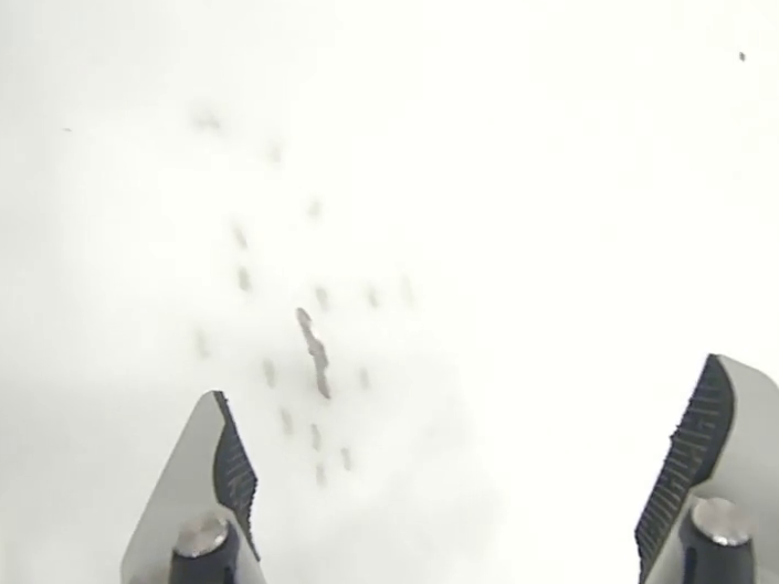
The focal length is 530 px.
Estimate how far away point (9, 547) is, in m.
0.139
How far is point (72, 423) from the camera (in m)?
0.146
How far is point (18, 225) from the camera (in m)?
0.142
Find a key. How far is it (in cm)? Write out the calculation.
Position in the image: (313, 353)
Endpoints: (302, 308), (330, 396)
Apparent size = sqrt((330 - 302)**2 + (396 - 308)**2) = 92 px
Real size ~ 3.1 cm
Distance from the camera = focal length * real size / apparent size = 530 * 3.1 / 92 = 17.9 cm
